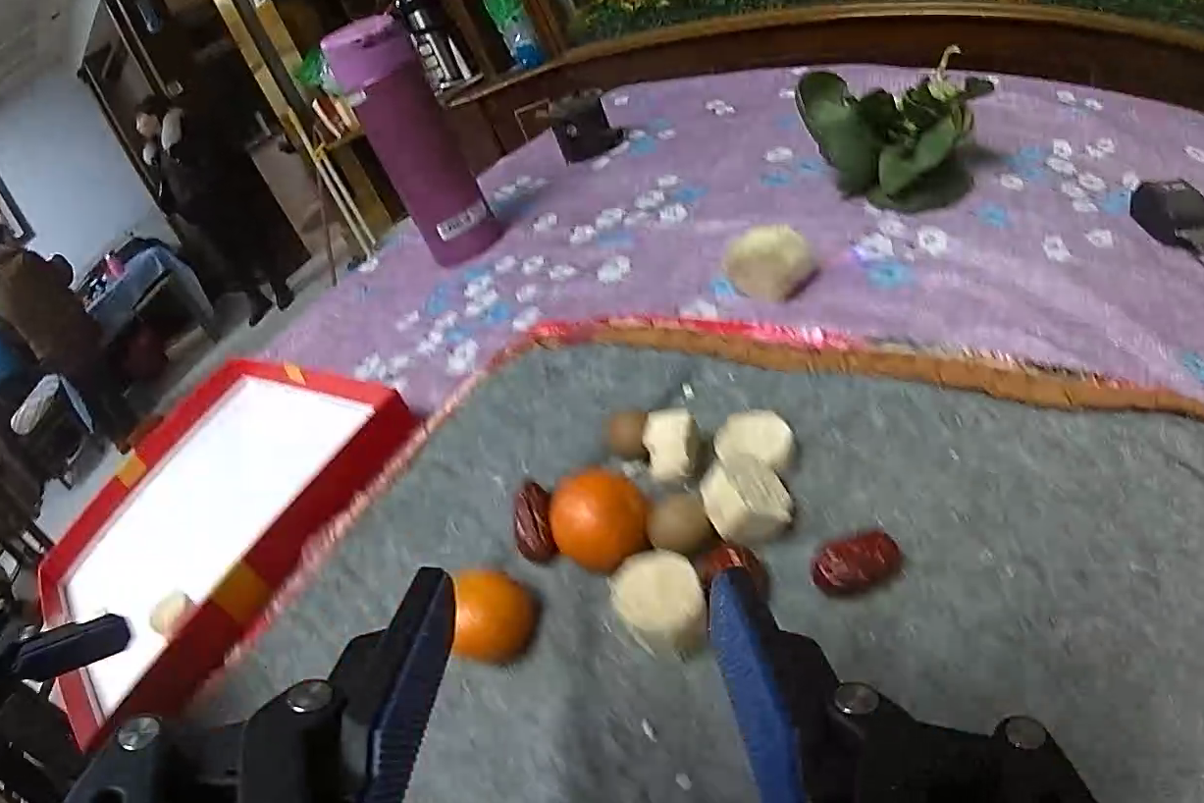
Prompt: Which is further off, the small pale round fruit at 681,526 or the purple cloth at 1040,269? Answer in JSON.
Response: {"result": "purple cloth"}

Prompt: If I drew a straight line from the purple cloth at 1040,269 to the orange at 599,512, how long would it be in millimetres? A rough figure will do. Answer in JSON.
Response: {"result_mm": 257}

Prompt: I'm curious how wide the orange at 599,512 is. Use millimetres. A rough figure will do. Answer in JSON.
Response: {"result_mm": 33}

